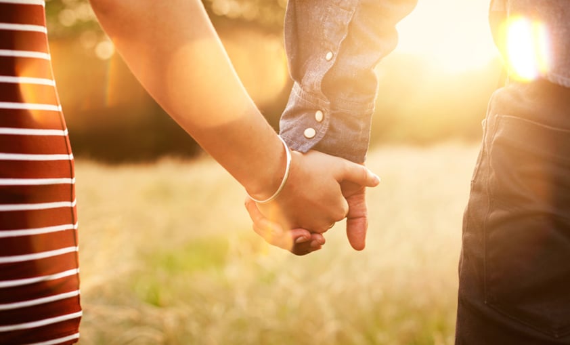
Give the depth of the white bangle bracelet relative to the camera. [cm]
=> Looks like 67.6 cm.
